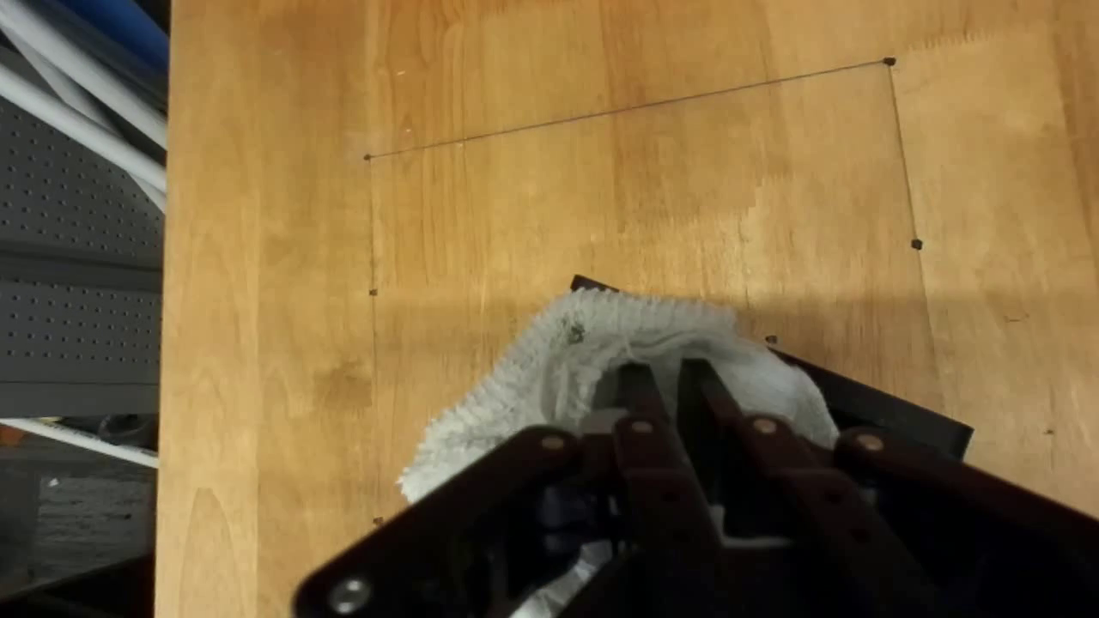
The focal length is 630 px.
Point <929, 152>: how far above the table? 0.0 cm
